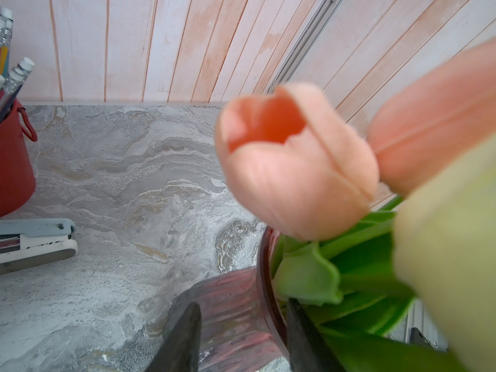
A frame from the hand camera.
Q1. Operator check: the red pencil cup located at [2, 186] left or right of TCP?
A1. left

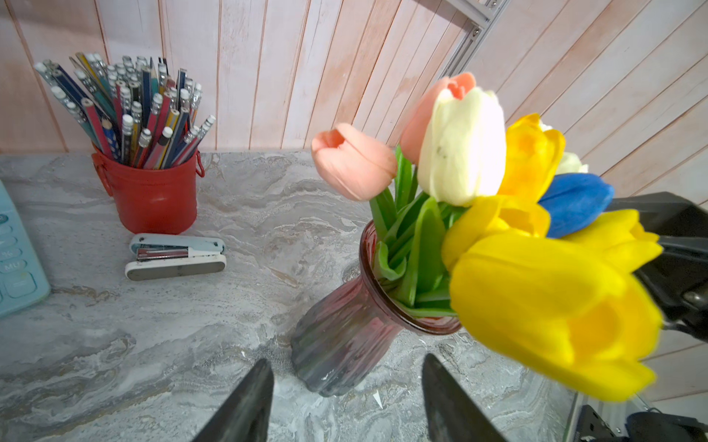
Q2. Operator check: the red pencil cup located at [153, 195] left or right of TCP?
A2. left

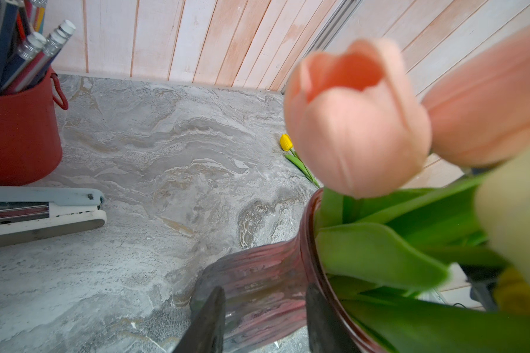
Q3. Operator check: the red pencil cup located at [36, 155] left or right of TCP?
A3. left

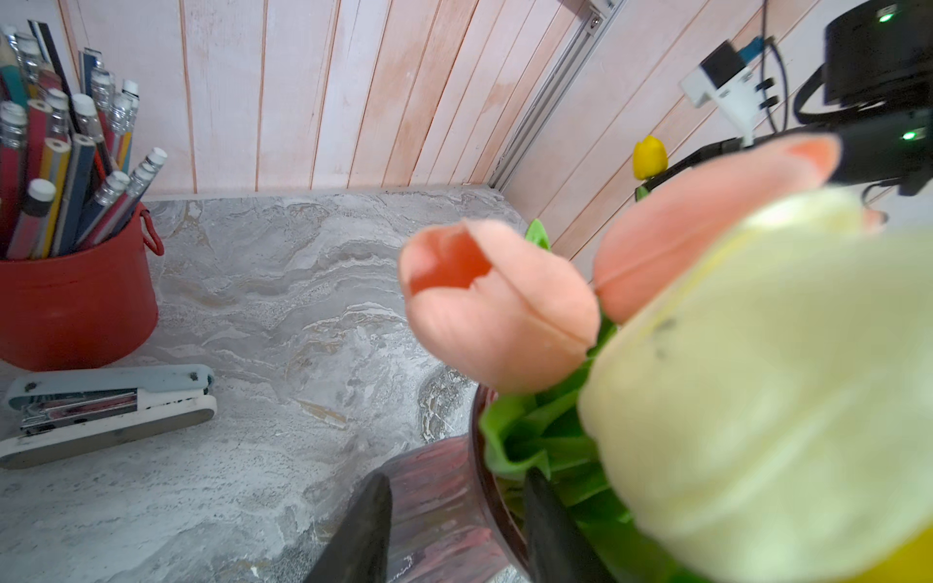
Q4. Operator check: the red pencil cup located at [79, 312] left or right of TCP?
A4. left

